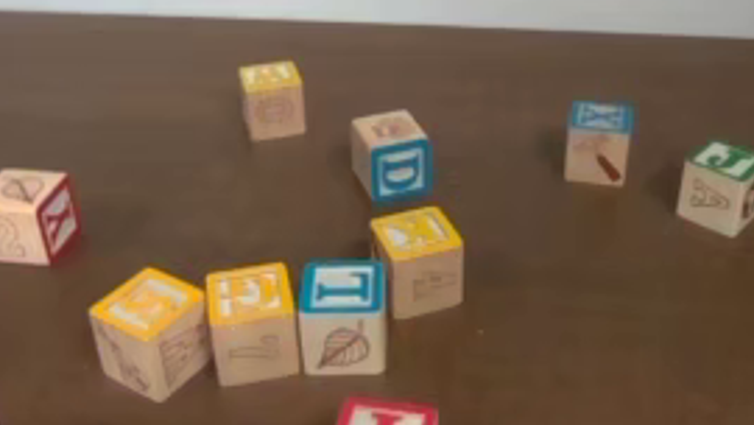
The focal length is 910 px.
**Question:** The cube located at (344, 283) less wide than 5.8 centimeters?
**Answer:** yes

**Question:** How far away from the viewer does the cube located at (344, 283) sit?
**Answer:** That's 33.9 centimeters.

